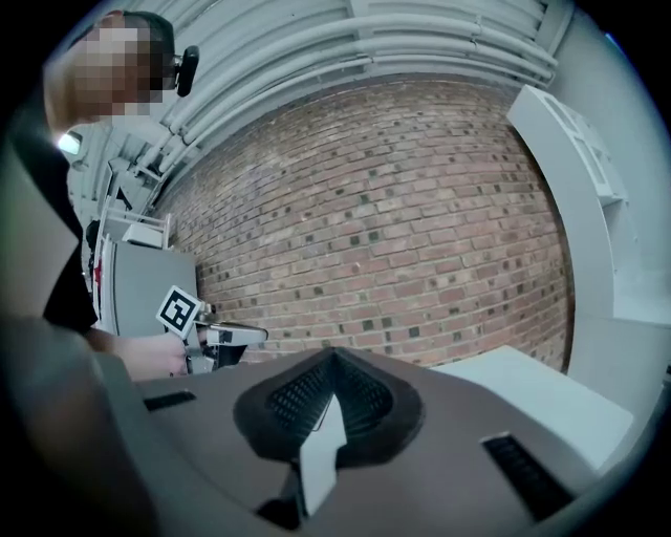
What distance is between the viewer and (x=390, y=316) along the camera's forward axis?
59.3 cm

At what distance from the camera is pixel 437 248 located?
56.6 cm

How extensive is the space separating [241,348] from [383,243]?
573 millimetres

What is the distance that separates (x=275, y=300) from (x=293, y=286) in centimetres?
11.9

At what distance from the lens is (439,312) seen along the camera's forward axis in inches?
21.61

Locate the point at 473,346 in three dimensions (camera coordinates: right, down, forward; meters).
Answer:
(0.566, 0.325, 0.500)

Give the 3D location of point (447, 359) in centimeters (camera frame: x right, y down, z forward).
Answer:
(45.1, 37.3, 52.4)

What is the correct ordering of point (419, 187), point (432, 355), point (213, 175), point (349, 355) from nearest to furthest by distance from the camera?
point (349, 355)
point (432, 355)
point (419, 187)
point (213, 175)

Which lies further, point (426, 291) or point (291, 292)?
point (291, 292)

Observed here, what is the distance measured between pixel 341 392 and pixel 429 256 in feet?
2.01

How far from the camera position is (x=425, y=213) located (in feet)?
1.92

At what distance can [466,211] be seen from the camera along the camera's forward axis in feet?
1.78

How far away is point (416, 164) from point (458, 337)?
2.529ft

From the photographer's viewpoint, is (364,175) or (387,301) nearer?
(387,301)

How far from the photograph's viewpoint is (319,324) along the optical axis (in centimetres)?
65.9

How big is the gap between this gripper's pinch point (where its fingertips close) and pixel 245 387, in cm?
6.2

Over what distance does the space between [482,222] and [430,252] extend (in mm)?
290

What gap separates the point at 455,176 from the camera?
1.826ft

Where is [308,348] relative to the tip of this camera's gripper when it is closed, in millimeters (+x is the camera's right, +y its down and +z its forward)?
(-124, 308, 558)

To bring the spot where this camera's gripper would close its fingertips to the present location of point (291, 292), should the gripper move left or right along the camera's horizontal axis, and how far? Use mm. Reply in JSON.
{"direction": "left", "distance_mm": 201}

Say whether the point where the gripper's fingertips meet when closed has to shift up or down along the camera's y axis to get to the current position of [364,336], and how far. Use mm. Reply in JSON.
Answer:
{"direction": "down", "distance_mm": 222}

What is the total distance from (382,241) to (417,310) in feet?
1.01

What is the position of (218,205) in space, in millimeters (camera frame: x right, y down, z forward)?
(-804, -430, 876)

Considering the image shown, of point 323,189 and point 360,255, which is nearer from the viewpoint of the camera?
point 360,255

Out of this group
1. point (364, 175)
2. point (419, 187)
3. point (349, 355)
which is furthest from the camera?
point (364, 175)

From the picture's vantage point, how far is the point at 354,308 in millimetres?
629

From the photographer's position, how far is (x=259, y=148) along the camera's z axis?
0.83m
